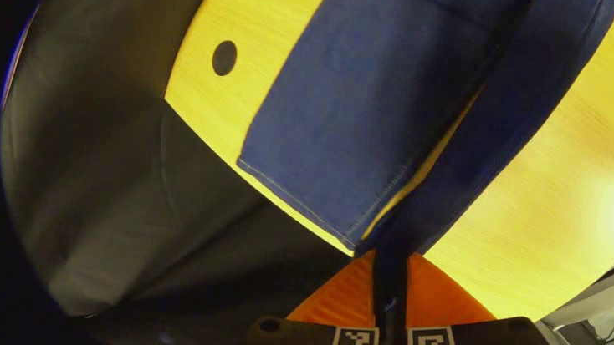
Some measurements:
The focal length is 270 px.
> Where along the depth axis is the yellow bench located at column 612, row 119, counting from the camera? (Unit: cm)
12.4
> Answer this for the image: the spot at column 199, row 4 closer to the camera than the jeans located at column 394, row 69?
No.
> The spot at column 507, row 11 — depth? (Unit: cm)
14.9
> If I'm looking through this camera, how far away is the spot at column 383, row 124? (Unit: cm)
24.6
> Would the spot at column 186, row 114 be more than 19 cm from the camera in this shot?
Yes.
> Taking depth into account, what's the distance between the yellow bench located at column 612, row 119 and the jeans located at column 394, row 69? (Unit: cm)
24.0
